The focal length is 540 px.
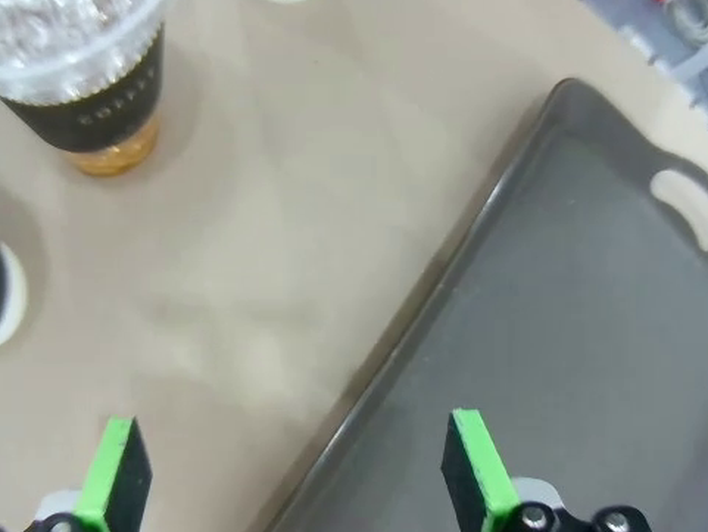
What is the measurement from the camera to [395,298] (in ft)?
0.903

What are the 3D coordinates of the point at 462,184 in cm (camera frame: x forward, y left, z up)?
(28.6, -5.9, 4.4)

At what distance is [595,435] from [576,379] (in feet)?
0.109

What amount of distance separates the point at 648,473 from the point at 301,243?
0.232 m

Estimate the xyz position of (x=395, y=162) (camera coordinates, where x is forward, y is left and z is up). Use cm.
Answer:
(28.9, -2.3, 5.6)

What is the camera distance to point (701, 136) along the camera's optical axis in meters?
0.291

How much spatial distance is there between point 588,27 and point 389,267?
0.206 metres

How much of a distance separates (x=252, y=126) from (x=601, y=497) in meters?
0.283

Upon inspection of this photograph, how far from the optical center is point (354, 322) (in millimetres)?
274

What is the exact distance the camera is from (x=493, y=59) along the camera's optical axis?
0.298 meters

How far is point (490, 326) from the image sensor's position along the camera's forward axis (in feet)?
0.892

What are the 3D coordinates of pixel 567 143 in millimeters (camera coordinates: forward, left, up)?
(287, -123, 70)

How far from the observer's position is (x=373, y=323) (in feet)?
0.897

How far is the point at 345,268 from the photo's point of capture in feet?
0.916

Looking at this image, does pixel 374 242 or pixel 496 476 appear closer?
pixel 496 476

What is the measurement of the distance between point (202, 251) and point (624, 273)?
0.764 ft

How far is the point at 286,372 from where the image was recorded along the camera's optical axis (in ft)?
0.881

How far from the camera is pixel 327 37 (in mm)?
302

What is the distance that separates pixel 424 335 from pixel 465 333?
2.2 centimetres
